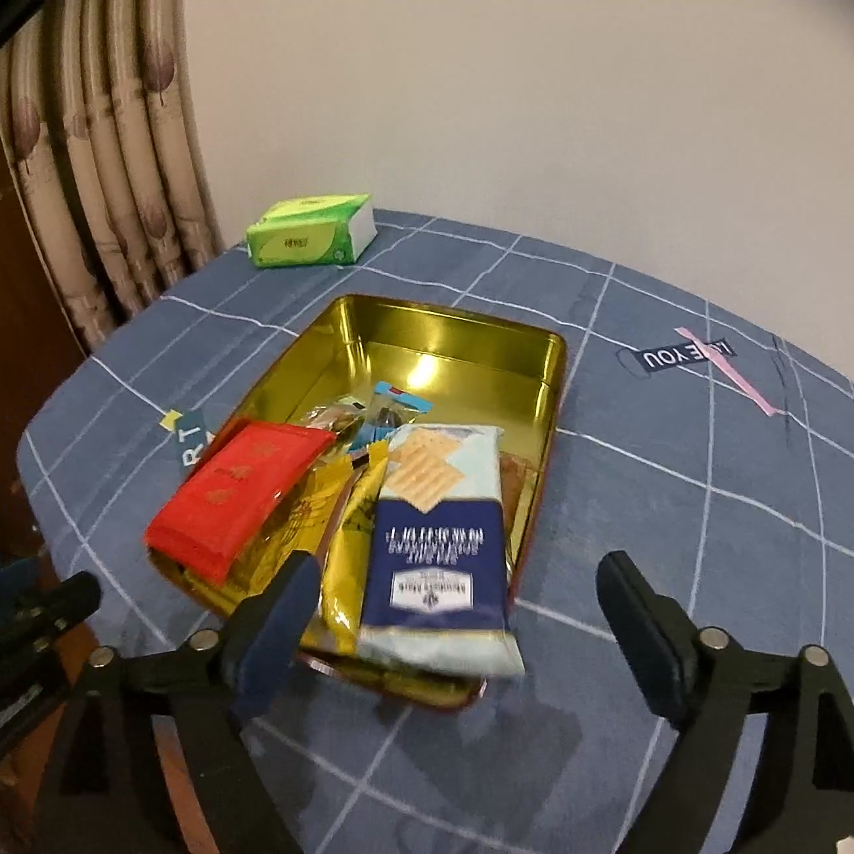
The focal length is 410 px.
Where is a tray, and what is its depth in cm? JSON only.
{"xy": [483, 368], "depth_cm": 30.7}
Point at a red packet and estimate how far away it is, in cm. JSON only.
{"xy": [221, 508], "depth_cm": 16.6}
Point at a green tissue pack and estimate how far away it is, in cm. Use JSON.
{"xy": [315, 229], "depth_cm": 37.9}
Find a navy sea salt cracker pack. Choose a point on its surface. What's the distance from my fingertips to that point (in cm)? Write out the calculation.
Where the fingertips would meet: pixel (460, 558), depth ≈ 12.9 cm
Navy sea salt cracker pack: pixel (435, 591), depth ≈ 14.1 cm
Ahead = object depth - fingertip depth = 14.1 - 12.9 = 1.2 cm
Right of the fingertips ≈ -0.9 cm
Down from the fingertips ≈ 1.6 cm
Total distance = √(ahead² + right² + down²) = √(1.2² + (-0.9)² + 1.6²) = 2.2 cm
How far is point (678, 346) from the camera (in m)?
0.34
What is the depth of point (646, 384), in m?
0.31
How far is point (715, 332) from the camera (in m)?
0.37
